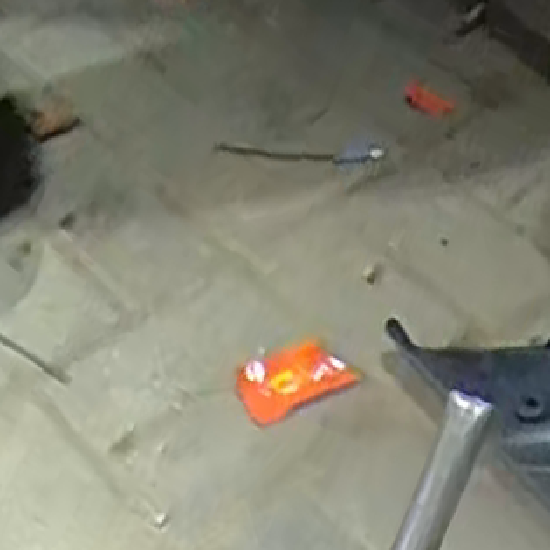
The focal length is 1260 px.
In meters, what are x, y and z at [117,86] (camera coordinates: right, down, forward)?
(-0.140, -0.167, 1.143)

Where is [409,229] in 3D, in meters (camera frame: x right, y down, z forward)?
(0.108, -0.036, 1.013)

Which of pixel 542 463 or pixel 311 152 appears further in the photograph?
pixel 311 152

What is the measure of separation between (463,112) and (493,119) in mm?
50

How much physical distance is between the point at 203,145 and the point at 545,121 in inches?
11.94

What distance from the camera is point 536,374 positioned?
888mm

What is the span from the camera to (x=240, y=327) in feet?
3.177

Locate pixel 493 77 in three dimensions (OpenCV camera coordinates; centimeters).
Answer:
(19.3, -17.3, 112.9)

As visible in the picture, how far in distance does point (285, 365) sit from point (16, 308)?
225mm

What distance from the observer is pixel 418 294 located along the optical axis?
972 mm

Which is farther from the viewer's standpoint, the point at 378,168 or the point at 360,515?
the point at 378,168

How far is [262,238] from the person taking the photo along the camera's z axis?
1.030 metres

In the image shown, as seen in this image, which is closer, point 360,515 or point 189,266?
point 360,515

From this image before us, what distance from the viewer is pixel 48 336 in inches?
38.52

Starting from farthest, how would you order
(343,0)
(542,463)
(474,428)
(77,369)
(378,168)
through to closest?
(343,0)
(378,168)
(77,369)
(542,463)
(474,428)

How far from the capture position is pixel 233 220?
3.424ft

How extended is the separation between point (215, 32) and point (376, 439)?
424mm

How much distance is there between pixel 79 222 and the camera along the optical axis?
1054 millimetres

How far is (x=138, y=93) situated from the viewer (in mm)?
1142

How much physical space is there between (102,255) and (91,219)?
53 mm

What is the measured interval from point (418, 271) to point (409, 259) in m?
0.015

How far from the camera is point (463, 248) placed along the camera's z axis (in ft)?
3.283

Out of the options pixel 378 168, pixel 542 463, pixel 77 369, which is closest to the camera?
pixel 542 463
